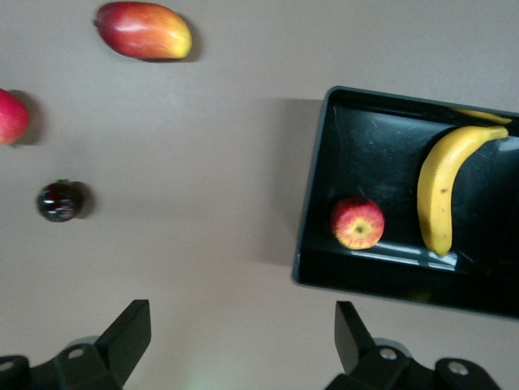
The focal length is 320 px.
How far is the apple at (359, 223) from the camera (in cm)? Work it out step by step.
Physical size ≈ 7.0 cm
Edge pixels: (330, 223), (384, 223)
Size in the image = 384 - 330 = 54 px
Depth = focal length × physical size / size in the image = 320 × 7.0 / 54 = 41.5 cm
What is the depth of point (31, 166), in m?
0.491
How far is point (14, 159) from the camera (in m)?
0.490
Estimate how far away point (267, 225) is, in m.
0.489
